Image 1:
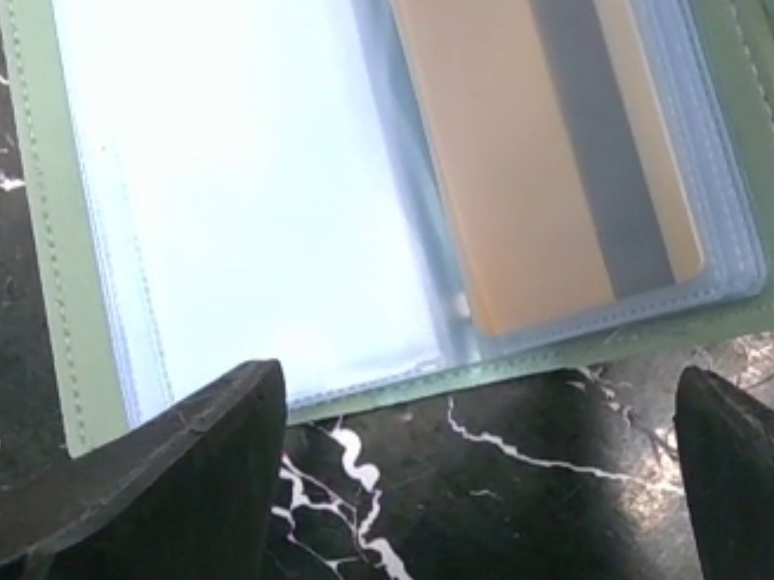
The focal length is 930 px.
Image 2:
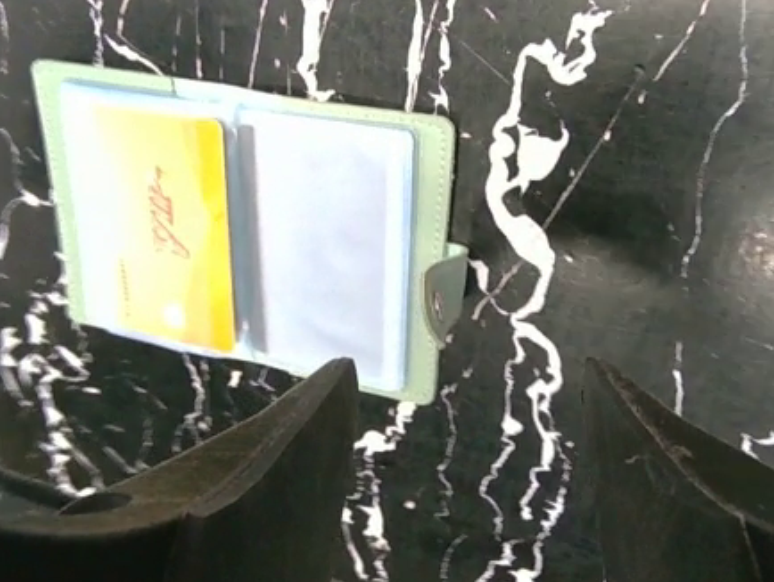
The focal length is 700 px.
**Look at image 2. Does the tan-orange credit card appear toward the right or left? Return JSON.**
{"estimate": "left"}

